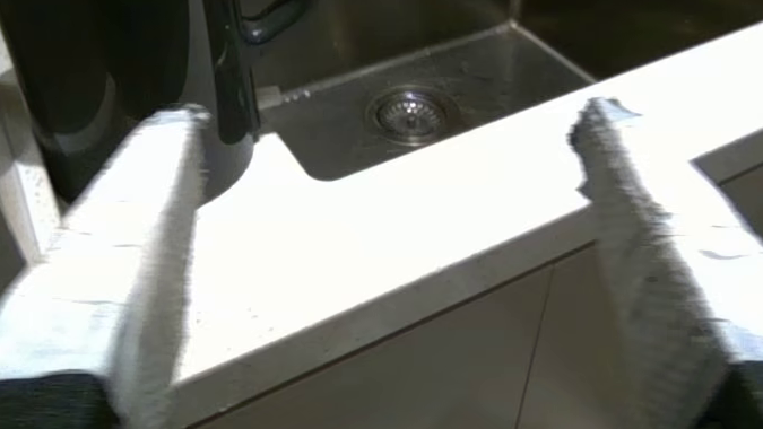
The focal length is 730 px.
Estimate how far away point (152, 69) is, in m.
0.397
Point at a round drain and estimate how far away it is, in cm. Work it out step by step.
Position in the image: (410, 108)
Edges: (369, 109), (447, 120)
Span in pixels = sqrt((447 - 369)**2 + (120 - 109)**2) = 79 px
Real span ~ 9.8 cm
Depth = focal length * real span / span in pixels = 730 * 9.8 / 79 = 90.6 cm
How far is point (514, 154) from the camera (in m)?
0.496
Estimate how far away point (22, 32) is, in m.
0.380
